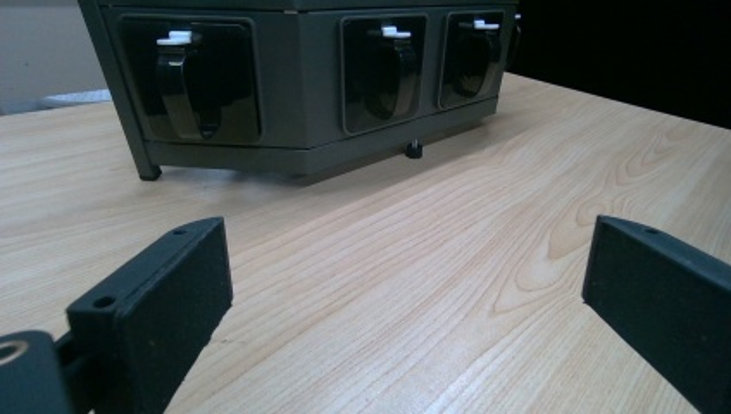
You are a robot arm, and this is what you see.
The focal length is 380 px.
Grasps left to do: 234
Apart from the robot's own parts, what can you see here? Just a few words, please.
Dark unit with handles, pale tabletop

Which one's further back, pixel (x=224, y=295) or the point at (x=302, y=78)? Answer in a sentence.
When pixel (x=224, y=295) and the point at (x=302, y=78) are compared by camera distance, the farther is the point at (x=302, y=78).

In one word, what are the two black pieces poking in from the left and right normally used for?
Gripping

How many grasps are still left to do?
234 grasps

Which is further into the scene, pixel (x=226, y=326) or pixel (x=52, y=185)? Answer in a sentence.
As for pixel (x=226, y=326) and pixel (x=52, y=185), the farther away is pixel (x=52, y=185).

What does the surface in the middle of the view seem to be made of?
It seems to be made of wood or a wood-look laminate.

